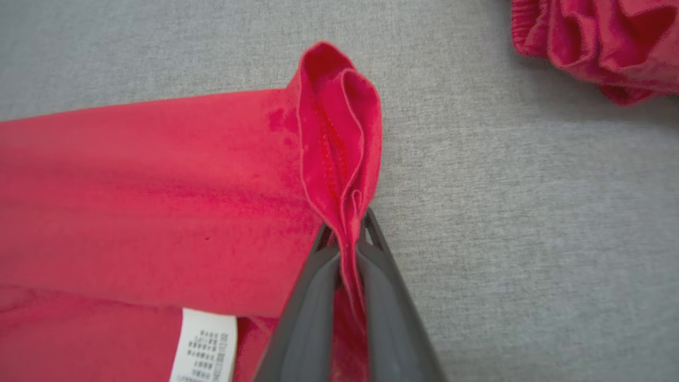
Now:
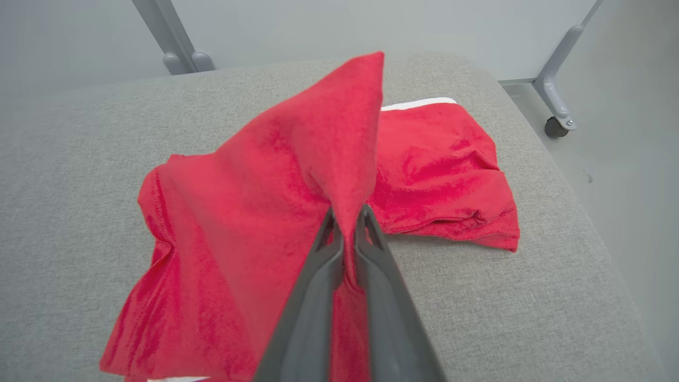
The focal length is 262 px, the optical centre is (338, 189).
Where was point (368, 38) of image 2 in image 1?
out of view
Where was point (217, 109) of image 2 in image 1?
out of view
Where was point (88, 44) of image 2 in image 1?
out of view
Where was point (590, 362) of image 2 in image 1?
out of view
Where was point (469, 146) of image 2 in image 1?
out of view
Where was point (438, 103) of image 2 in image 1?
out of view
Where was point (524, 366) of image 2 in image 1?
out of view
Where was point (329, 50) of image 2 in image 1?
out of view
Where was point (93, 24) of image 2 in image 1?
out of view
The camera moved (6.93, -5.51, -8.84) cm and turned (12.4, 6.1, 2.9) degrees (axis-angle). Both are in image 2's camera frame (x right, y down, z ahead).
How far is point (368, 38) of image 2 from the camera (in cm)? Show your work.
Same point in image 1: out of view, so can't triangulate
Depth by eye ≈ 61.3 cm
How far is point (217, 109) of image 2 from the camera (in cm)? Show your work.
Same point in image 1: out of view, so can't triangulate
Depth by eye ≈ 30.2 cm
